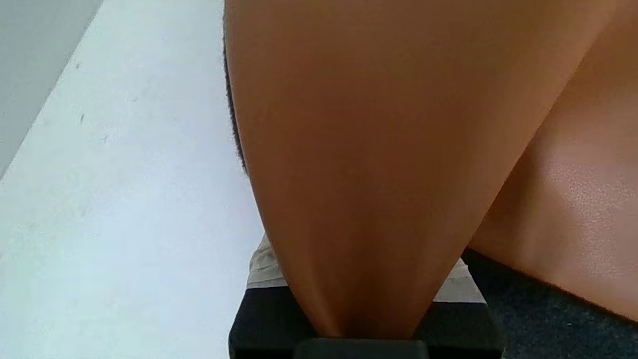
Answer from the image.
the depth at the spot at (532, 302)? 0.135 m.
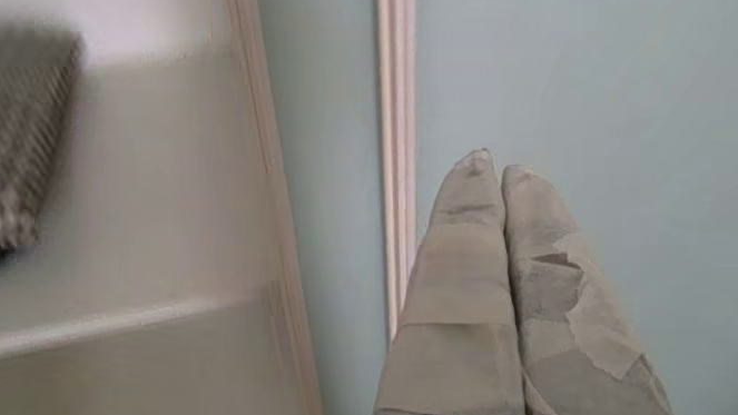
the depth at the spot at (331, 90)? 0.525 m.
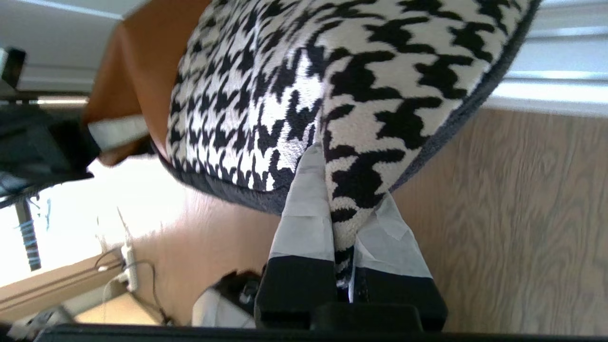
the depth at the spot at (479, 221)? 0.469 m.
